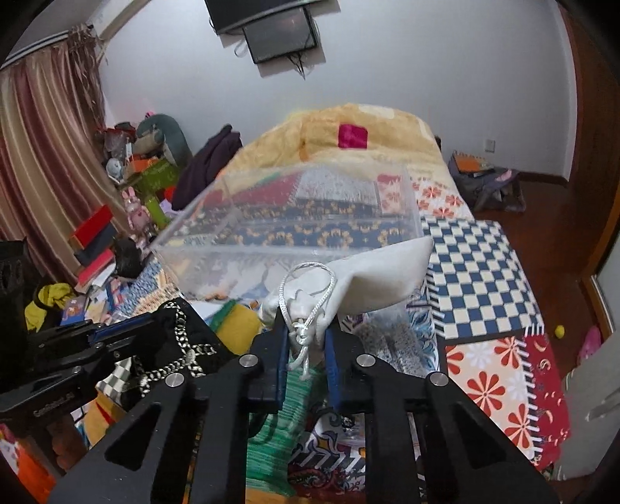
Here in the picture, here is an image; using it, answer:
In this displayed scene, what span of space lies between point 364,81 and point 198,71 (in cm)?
109.6

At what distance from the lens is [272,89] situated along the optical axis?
122.3cm

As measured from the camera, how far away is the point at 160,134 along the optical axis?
1369 millimetres

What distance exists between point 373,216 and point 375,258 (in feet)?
0.653

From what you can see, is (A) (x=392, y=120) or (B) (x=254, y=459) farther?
(A) (x=392, y=120)

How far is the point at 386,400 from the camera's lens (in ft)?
0.187

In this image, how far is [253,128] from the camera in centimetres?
144.1

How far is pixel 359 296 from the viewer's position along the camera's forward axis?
0.124 metres

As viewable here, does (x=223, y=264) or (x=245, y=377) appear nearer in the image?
(x=245, y=377)

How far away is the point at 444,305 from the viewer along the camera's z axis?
0.620 ft

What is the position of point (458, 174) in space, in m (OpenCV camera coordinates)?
(0.840, -0.447, 1.047)

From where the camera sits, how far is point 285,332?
9.7 centimetres

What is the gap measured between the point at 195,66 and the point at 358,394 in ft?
6.138

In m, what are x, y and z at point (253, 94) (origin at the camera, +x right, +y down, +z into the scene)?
(-0.320, -1.048, 1.263)

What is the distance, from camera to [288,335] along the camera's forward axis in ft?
0.316

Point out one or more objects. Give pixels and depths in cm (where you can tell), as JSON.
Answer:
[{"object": "yellow blanket", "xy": [368, 132], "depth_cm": 60.6}, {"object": "patchwork bedspread", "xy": [484, 279], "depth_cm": 19.4}, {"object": "white drawstring pouch", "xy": [380, 275], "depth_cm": 11.9}, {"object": "black bag", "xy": [182, 341], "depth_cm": 12.8}, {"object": "clear plastic box", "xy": [295, 229]}]

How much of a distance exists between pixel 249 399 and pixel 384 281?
0.287 ft

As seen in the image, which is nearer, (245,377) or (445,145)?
(245,377)
